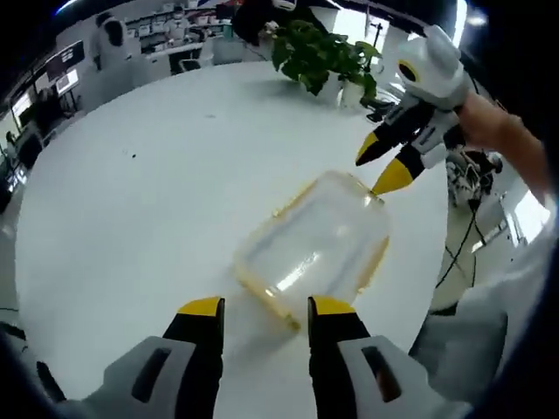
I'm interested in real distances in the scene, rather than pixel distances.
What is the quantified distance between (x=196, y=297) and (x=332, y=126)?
483 millimetres

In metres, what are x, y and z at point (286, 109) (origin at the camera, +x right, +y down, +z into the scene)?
(0.032, -0.279, 0.453)

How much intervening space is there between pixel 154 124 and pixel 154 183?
224mm

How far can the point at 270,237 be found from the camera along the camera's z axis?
238mm

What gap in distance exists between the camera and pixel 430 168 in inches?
5.25

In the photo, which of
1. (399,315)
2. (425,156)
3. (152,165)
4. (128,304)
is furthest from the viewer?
(152,165)

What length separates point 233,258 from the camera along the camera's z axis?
21.5 cm

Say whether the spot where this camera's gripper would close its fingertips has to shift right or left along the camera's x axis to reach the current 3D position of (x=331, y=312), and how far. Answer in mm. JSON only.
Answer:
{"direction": "right", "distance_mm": 32}

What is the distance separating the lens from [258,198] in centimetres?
27.1

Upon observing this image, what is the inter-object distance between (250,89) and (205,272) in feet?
1.895

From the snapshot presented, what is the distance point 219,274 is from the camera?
0.662ft

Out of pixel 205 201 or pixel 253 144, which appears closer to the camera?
pixel 205 201

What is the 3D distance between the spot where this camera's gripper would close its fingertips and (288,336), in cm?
10.4

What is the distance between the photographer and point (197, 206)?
247mm

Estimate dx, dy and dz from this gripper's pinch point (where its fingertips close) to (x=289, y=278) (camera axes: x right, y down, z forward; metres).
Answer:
(0.021, 0.029, 0.088)

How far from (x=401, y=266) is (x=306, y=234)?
17.5cm

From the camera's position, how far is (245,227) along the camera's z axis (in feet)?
0.794

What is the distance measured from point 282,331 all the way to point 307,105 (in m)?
0.571

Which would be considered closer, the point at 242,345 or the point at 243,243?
the point at 242,345

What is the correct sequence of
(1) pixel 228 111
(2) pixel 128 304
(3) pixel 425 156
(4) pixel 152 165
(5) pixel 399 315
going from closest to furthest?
(3) pixel 425 156 → (2) pixel 128 304 → (5) pixel 399 315 → (4) pixel 152 165 → (1) pixel 228 111

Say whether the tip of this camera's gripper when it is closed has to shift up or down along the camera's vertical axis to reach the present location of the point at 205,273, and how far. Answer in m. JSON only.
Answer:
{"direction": "down", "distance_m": 0.023}

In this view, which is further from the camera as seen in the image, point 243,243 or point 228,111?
point 228,111

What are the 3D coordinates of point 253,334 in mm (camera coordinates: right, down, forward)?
(-23, 135, 169)

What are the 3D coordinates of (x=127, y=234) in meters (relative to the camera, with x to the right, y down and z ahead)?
(-0.212, 0.033, 0.203)

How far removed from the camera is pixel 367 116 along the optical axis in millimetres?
551

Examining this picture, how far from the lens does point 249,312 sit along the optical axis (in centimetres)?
18.3

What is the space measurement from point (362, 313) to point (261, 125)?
1.335 feet
